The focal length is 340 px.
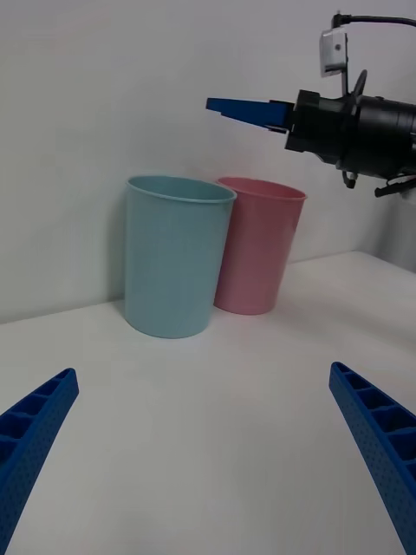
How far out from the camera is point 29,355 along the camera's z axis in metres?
0.42

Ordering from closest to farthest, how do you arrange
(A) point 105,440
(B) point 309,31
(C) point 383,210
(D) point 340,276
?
(A) point 105,440 → (B) point 309,31 → (D) point 340,276 → (C) point 383,210

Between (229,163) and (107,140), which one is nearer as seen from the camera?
(107,140)

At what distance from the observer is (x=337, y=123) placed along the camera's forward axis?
12.34 inches

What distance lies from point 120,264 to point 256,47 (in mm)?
437

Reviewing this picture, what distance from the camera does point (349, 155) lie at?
0.32 m

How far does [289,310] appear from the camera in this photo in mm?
633

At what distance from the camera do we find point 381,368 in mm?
497

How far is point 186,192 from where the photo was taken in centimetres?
56.8

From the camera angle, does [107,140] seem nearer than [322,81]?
Yes

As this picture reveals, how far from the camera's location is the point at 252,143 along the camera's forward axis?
0.64 meters

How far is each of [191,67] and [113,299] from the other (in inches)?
15.49

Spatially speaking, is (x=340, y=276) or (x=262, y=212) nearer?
(x=262, y=212)

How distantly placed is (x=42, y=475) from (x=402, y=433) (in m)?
0.30

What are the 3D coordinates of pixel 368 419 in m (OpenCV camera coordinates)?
(0.052, 0.045, 0.109)

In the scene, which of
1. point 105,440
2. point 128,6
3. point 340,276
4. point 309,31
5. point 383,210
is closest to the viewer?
point 105,440

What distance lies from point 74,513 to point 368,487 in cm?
26.3

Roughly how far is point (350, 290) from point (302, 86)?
433 millimetres

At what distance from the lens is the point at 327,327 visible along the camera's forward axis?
0.60 meters

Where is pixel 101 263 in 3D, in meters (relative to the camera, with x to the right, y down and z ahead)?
(-0.170, -0.026, 0.552)

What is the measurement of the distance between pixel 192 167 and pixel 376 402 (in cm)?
53.4

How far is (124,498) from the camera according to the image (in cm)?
28.0

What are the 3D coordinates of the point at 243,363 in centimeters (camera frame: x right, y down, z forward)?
(5.1, 11.7, 47.1)
